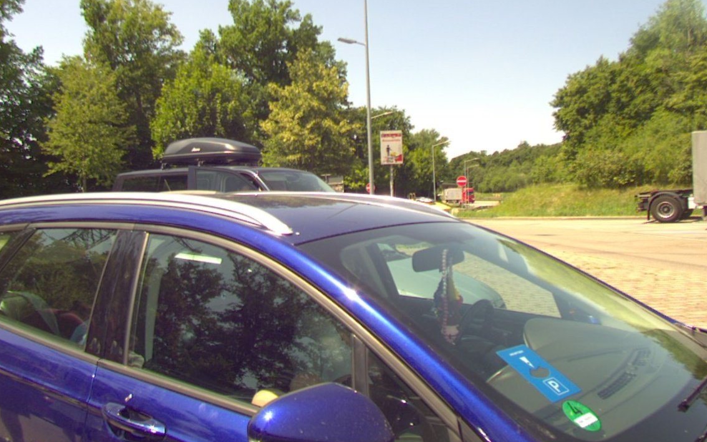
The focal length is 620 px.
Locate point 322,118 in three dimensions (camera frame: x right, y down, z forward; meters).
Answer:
(-1.27, -3.90, 24.29)

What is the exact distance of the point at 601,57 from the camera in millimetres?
50393

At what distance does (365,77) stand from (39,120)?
21790 millimetres

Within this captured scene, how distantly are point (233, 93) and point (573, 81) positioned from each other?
30.4m

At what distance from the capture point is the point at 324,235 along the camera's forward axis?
2529 mm

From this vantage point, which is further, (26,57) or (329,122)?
(26,57)

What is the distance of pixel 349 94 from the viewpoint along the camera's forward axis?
24.0 metres

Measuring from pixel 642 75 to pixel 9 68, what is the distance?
152 feet

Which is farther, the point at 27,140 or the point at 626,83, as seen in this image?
the point at 626,83

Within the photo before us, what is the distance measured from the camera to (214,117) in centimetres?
3405

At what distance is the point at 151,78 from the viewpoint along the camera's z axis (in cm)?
4957

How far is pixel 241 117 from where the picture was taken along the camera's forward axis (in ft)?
115

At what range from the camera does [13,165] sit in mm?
35470

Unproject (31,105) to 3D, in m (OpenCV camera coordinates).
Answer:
(-20.87, -7.24, 37.87)

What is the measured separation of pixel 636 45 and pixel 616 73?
4.23 m

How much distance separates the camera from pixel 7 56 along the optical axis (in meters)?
34.1

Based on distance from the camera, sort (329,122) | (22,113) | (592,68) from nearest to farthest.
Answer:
(329,122)
(22,113)
(592,68)

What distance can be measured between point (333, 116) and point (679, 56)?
3275 centimetres

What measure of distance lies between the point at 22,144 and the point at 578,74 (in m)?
42.2

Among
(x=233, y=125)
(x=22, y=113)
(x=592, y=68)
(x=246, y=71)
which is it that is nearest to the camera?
(x=233, y=125)

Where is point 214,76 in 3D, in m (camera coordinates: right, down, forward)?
(-7.93, -7.96, 34.31)

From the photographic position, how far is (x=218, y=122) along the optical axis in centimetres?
3353

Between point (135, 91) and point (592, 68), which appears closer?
point (135, 91)
